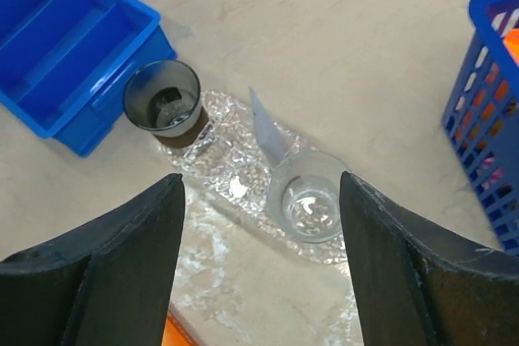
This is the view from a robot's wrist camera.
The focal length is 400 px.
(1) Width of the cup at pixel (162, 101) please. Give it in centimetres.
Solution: 9.2 centimetres
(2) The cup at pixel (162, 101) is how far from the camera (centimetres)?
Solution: 46.9 centimetres
